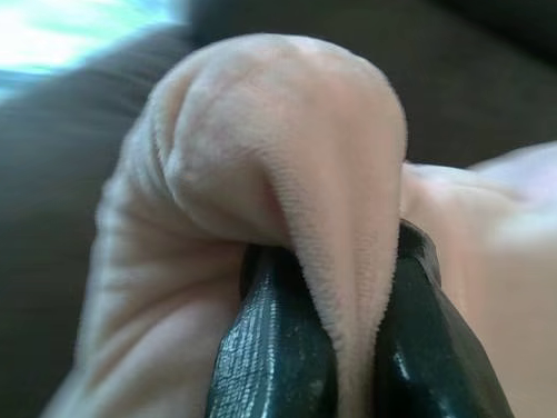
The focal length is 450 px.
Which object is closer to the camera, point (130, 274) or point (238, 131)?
point (238, 131)

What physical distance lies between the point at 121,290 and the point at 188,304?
0.054 ft

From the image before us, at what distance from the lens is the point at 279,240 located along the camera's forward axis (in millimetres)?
70

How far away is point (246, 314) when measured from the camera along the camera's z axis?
63 millimetres

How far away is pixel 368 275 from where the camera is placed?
6.1cm

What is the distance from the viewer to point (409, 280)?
6.4 cm

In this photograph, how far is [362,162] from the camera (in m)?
0.07

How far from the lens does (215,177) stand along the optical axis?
0.219 ft

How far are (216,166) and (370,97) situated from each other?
0.03 meters

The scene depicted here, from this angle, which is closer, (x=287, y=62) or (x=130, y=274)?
(x=287, y=62)

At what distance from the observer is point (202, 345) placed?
0.325ft

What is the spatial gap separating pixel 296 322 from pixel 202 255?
0.165 ft

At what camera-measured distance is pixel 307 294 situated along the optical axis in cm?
6.3

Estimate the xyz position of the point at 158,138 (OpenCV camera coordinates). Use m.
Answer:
(-0.020, -0.012, 0.075)

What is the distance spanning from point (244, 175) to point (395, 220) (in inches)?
0.90

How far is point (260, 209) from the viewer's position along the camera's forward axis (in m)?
0.07

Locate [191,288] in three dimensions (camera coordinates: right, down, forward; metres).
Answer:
(-0.021, 0.019, 0.109)

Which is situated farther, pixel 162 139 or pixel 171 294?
pixel 171 294

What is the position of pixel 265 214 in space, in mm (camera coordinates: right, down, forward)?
(-2, 1, 67)

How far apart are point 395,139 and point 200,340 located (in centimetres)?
6.2

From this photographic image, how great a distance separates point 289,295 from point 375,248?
0.01m
